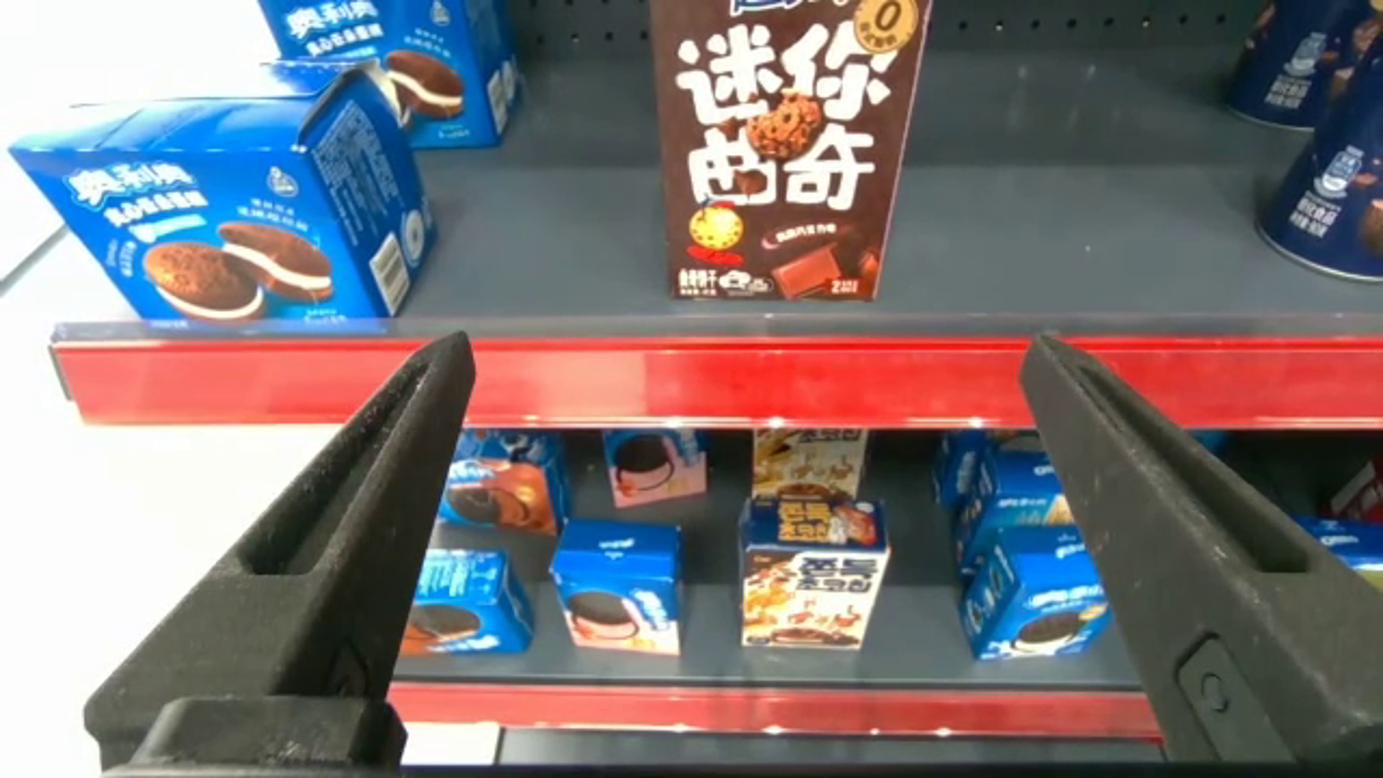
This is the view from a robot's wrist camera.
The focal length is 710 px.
is the blue cardboard biscuit box seen at (x=227, y=206) thinner than 200 mm across
Return JSON.
Answer: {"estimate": true}
Which has the lower depth value, the brown cardboard cookie box seen at (x=789, y=141) or the dark grey metal shelf seen at (x=549, y=273)? Return JSON.
Answer: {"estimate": "brown cardboard cookie box"}
